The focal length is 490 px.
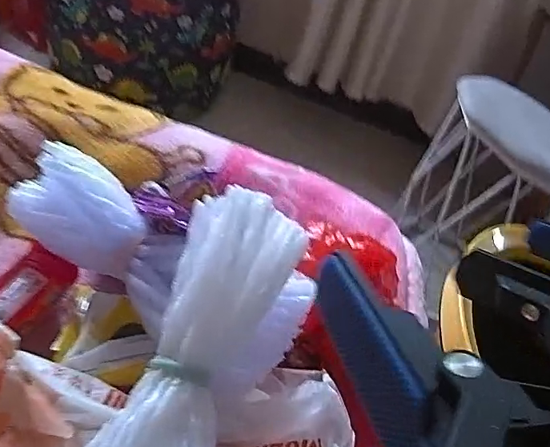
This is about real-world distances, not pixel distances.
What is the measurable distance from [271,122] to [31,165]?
3.748 ft

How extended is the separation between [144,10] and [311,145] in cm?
59.6

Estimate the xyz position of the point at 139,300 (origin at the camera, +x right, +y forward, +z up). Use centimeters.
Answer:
(-5.6, 20.3, -3.3)

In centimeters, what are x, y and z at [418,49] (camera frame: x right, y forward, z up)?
(44.1, 134.2, 47.7)

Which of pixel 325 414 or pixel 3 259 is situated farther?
pixel 3 259

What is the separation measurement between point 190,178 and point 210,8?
0.861 meters

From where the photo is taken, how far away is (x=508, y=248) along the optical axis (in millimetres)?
395

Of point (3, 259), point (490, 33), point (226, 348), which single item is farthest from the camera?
point (490, 33)

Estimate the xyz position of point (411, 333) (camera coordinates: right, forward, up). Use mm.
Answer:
(30, 101, -24)

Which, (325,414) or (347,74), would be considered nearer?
(325,414)

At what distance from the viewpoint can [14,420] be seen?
0.145 metres

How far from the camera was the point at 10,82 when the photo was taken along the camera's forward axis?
13.31 inches

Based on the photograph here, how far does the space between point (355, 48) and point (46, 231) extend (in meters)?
1.266

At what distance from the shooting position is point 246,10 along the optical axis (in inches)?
54.78

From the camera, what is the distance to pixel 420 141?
155.2 cm

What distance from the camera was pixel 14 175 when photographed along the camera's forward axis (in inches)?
10.91

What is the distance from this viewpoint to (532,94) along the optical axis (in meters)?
1.371

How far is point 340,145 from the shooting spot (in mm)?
1427

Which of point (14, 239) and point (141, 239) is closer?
point (141, 239)

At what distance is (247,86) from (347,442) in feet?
4.590

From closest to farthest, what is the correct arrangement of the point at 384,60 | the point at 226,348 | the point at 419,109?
the point at 226,348 → the point at 384,60 → the point at 419,109

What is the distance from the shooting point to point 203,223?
182 millimetres

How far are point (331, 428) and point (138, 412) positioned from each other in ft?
0.282
